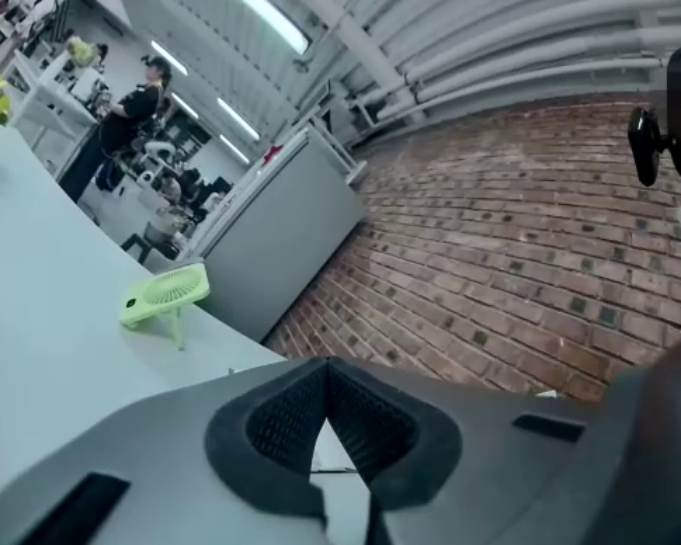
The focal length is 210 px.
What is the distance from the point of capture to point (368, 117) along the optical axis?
1.783 meters

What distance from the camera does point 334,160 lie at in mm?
1606

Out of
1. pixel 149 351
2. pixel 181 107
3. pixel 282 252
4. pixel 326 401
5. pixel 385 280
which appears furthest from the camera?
pixel 181 107

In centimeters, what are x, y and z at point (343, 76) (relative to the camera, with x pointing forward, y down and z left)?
(184.1, -220.7, -7.2)

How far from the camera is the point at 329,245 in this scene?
1.127m

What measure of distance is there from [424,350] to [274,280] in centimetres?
74.4

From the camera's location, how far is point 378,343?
0.734 meters

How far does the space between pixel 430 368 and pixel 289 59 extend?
11.179ft

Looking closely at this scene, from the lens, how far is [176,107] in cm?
321.0

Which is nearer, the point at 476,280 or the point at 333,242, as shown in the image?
the point at 476,280

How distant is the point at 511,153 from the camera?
2.481 feet

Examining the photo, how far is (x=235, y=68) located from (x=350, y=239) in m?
3.701

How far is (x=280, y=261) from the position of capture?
101.9 cm

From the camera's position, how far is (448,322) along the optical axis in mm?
614

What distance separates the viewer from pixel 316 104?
2.047m

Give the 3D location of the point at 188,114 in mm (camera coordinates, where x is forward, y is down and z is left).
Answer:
(3415, -3611, 3471)

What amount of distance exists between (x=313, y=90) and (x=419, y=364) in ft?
10.632

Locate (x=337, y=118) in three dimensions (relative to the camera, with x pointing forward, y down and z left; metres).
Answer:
(2.062, -1.745, 0.008)

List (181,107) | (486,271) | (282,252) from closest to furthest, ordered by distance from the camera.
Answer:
1. (486,271)
2. (282,252)
3. (181,107)

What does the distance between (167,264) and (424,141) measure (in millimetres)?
1815

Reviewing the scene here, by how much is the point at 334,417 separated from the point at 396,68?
2.449m

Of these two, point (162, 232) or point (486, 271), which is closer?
point (486, 271)

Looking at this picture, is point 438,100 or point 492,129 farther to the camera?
point 438,100
